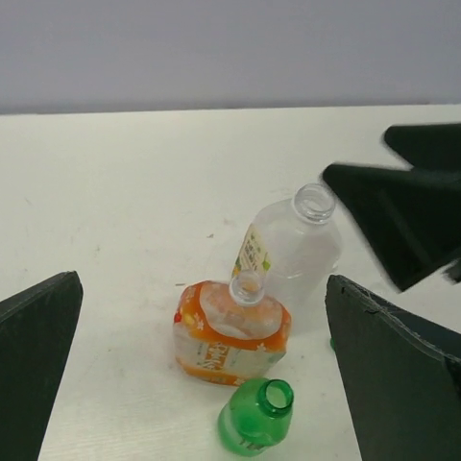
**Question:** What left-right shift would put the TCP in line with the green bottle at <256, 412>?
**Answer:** right by 3.9 cm

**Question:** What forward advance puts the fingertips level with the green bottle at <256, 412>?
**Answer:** 2.5 cm

